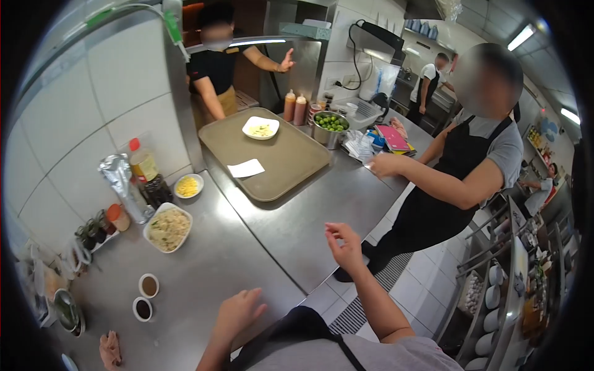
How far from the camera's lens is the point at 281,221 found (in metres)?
0.599

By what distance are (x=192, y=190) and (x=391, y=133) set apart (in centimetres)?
107.8

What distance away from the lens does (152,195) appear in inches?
21.01

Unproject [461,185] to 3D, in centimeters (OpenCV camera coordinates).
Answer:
(50.5, -0.3, 42.5)

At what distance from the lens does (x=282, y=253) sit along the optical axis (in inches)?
20.91

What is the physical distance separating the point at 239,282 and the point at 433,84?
322.3 cm

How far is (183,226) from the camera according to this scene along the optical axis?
0.479 m

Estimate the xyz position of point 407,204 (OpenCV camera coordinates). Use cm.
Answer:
(64.0, 10.5, 97.3)

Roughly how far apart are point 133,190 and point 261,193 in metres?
0.449

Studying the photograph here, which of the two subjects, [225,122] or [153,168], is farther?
[225,122]

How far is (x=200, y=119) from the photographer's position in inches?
44.82

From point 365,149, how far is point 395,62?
1.566 feet

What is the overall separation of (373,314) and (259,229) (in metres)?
0.402

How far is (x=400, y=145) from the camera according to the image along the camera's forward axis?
956 millimetres

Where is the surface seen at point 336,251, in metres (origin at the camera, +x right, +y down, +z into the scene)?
(0.080, 0.135, 0.370)

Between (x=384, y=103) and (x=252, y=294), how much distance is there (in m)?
1.279

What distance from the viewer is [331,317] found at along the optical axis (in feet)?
3.687

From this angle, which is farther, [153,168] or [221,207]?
[221,207]

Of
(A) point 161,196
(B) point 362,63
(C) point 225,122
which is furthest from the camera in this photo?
(B) point 362,63

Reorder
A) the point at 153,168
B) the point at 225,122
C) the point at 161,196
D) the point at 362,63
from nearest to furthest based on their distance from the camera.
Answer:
the point at 153,168 < the point at 161,196 < the point at 225,122 < the point at 362,63

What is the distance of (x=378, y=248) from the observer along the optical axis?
45.76 inches

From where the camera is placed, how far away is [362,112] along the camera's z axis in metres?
1.112
